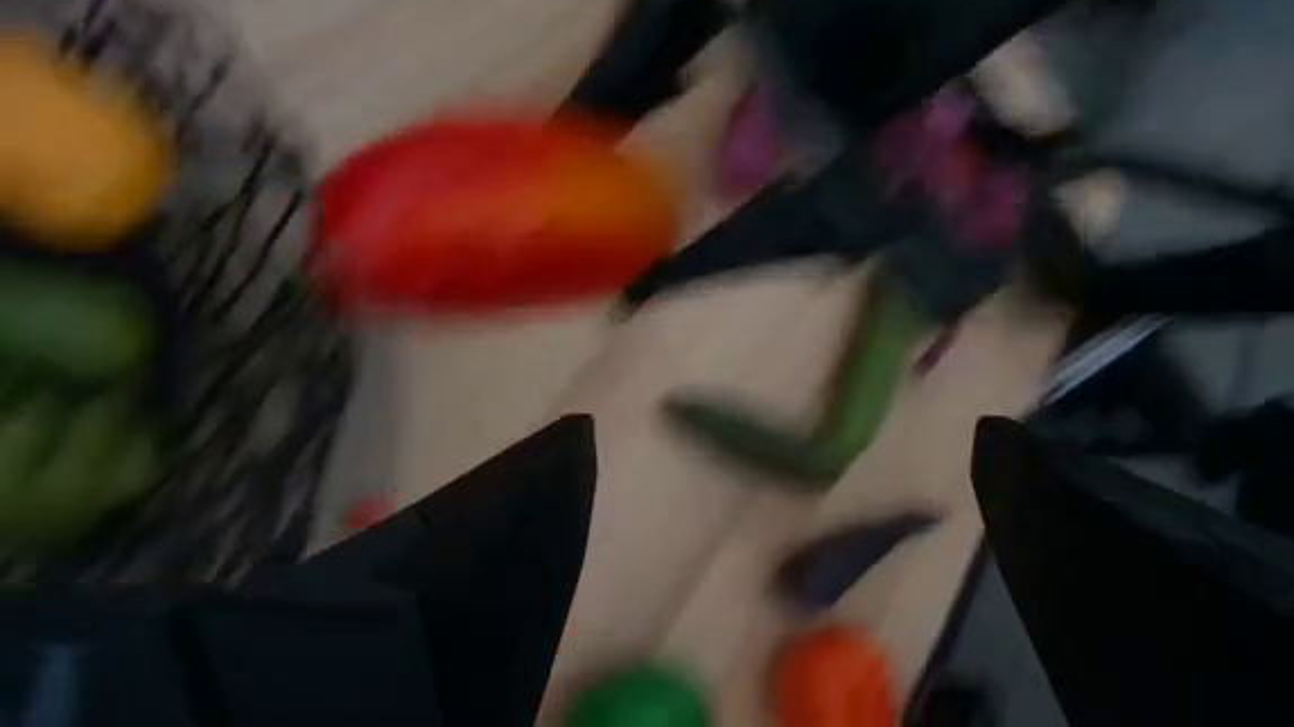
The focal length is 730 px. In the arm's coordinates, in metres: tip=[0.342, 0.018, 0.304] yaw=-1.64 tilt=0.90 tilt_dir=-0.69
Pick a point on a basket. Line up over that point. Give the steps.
Basket: pixel (217, 522)
Where the gripper would land: (369, 545)
Offset right in the image ≈ -0.063 m
Offset up in the image ≈ 0.005 m
Image right, in the arm's axes = (cos(yaw), sin(yaw)) = (cos(-1.64), sin(-1.64)) = (-0.069, -0.998)
Image up, in the arm's axes = (-sin(yaw), cos(yaw)) = (0.998, -0.069)
Move = offset right · image right + offset up · image up = -0.063 · (-0.069, -0.998) + 0.005 · (0.998, -0.069) = (0.009, 0.063) m
Target = tip + move = (0.342, 0.018) + (0.009, 0.063) = (0.351, 0.081) m
Distance to move = √(0.009² + 0.063²) = 0.064 m
Lined up before the move (within 0.02 m)? 0.064 ≥ 0.02, so no
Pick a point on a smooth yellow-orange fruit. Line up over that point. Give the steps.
Smooth yellow-orange fruit: pixel (86, 154)
Where the gripper would land: (369, 545)
Offset right in the image ≈ -0.126 m
Offset up in the image ≈ 0.122 m
Image right, in the arm's axes = (cos(yaw), sin(yaw)) = (cos(-1.64), sin(-1.64)) = (-0.069, -0.998)
Image up, in the arm's axes = (-sin(yaw), cos(yaw)) = (0.998, -0.069)
Move = offset right · image right + offset up · image up = -0.126 · (-0.069, -0.998) + 0.122 · (0.998, -0.069) = (0.130, 0.117) m
Target = tip + move = (0.342, 0.018) + (0.130, 0.117) = (0.472, 0.135) m
Distance to move = √(0.130² + 0.117²) = 0.175 m
Lined up before the move (within 0.02 m)? 0.175 ≥ 0.02, so no
